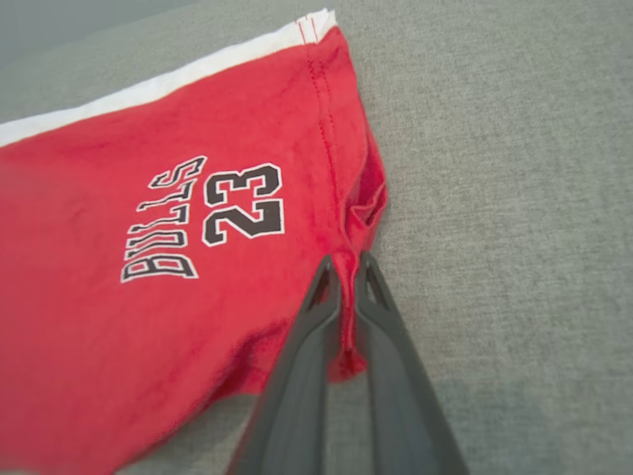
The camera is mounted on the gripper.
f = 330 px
Operator: What's farther from the viewpoint: point (550, 425) or point (378, 151)?
Robot: point (378, 151)
Operator: What's farther from the viewpoint: point (322, 247) or the shorts at (112, 264)?
Robot: the shorts at (112, 264)
Operator: What's farther from the viewpoint: point (546, 59) or point (620, 275)?
Robot: point (546, 59)
Operator: Quick one: depth of point (415, 328)? (Unit: inches) Write numbers in words.
Robot: four inches
Operator: How far into the scene is point (218, 254), counting from the camera? (Unit: inches) Write numbers in words.
Robot: five inches
Operator: Between point (218, 254) and the shorts at (112, 264), how far is it? (Unit: inches) Write numbers in words.
Robot: two inches
Operator: how far point (550, 425) from point (546, 59)
(Unit: inches) Write numbers in words.
Robot: six inches
Operator: How far from point (415, 328) is point (378, 151)? (Unit: inches) Write numbers in words.
Robot: three inches
